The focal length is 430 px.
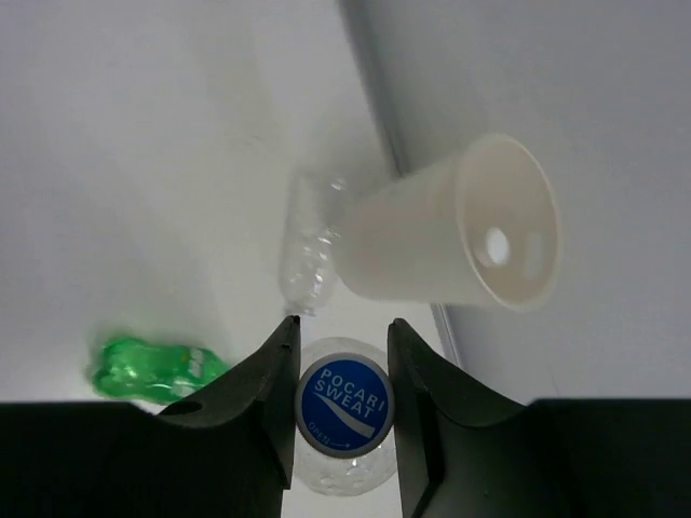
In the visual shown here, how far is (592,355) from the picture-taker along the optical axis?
2.004 feet

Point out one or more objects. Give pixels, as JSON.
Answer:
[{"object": "clear plastic bottle", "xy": [343, 405]}]

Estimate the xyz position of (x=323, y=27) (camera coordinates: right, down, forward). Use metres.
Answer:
(-0.044, -0.347, 0.618)

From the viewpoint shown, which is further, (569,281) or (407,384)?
(569,281)

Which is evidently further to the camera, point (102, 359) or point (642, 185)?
point (642, 185)

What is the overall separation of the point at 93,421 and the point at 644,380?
69.0 cm

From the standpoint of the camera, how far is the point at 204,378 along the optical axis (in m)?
0.43

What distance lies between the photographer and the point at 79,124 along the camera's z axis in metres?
0.42

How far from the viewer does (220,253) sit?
1.657 ft

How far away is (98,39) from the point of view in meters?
0.44

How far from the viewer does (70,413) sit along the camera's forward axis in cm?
3.3

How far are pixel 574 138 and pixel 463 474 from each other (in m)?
0.60

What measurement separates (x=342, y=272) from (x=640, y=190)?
393mm

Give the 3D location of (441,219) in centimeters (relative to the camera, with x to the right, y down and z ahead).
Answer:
(9.2, -4.7, 44.8)

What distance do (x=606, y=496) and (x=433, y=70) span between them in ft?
2.42

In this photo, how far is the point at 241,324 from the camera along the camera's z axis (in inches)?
20.33

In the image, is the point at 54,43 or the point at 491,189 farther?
the point at 491,189

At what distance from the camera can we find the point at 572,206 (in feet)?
1.90
